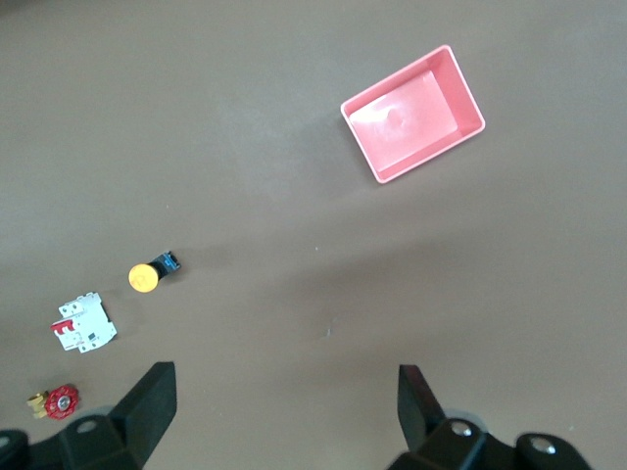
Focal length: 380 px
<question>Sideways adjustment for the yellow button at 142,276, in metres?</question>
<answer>Left 0.204 metres.</answer>
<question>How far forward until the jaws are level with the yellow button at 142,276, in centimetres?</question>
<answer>31.1 centimetres.</answer>
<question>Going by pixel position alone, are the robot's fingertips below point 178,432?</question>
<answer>No.</answer>
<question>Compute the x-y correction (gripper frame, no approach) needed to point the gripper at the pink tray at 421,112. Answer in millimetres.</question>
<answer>Right 159 millimetres; up 187 millimetres.</answer>
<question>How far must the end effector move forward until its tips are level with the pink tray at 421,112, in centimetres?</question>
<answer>37.4 centimetres.</answer>
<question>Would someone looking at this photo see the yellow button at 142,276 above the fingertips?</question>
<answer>Yes.</answer>
